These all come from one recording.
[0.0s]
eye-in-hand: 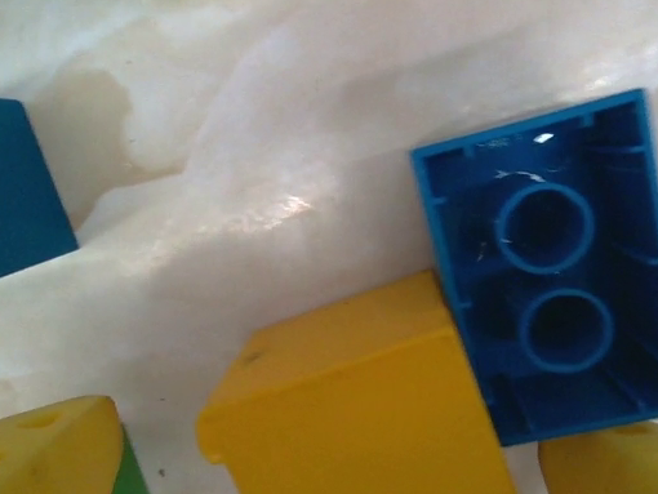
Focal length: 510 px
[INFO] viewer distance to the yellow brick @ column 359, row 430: 7 cm.
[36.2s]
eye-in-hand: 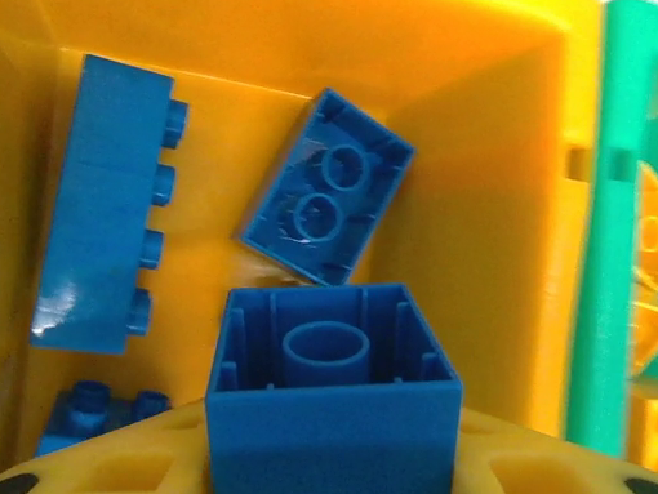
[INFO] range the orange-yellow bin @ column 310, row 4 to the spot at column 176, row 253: 8 cm.
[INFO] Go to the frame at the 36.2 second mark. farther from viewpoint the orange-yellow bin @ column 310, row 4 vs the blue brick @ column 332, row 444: The orange-yellow bin.
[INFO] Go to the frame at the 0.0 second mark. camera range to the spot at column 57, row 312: 11 cm.
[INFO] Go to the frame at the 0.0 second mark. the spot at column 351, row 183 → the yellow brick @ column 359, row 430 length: 5 cm.
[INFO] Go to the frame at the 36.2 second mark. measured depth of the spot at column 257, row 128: 15 cm.
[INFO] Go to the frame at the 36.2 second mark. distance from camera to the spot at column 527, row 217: 11 cm.
